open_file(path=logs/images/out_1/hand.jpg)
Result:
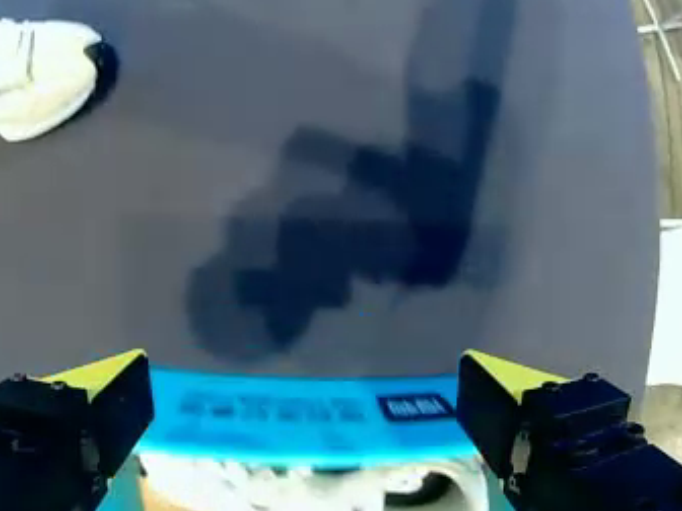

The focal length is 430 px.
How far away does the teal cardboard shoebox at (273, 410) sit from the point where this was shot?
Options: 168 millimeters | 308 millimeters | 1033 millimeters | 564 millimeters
308 millimeters

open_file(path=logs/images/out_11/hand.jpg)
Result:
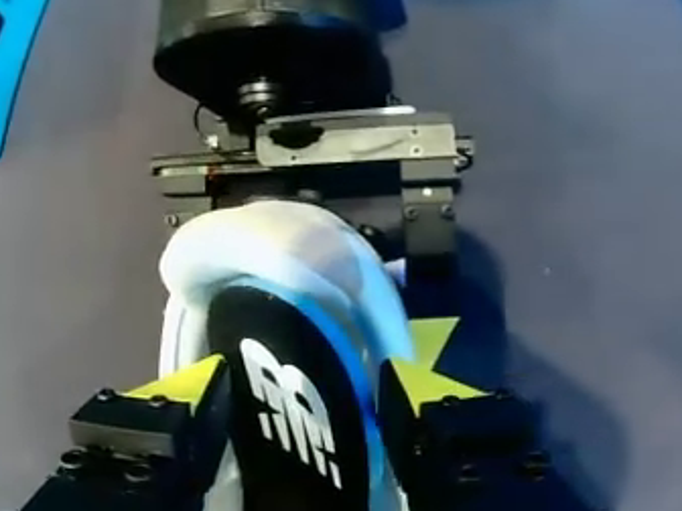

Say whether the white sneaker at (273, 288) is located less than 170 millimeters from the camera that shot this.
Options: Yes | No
Yes

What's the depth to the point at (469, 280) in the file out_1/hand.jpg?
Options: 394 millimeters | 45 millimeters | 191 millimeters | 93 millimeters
394 millimeters

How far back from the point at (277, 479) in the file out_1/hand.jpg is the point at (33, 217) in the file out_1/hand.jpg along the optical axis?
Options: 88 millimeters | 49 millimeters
49 millimeters

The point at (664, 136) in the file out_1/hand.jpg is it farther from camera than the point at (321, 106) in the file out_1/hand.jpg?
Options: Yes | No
Yes

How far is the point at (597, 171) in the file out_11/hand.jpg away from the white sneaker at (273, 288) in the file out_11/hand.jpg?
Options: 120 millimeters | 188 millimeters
188 millimeters

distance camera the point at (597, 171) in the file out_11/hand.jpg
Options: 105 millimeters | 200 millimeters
200 millimeters

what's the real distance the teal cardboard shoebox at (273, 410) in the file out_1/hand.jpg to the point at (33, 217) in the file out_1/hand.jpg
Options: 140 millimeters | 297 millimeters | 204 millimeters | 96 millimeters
297 millimeters

